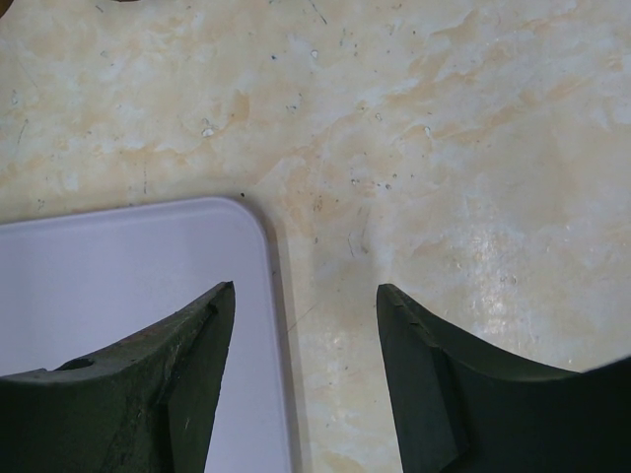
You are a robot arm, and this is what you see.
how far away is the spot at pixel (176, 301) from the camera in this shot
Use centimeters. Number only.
25.8
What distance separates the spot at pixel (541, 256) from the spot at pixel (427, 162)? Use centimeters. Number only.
8.4
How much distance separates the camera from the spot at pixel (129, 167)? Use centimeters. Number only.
26.2
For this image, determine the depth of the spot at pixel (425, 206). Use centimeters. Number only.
22.8
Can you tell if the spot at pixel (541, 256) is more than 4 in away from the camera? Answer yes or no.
yes
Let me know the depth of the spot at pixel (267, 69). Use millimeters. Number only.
243
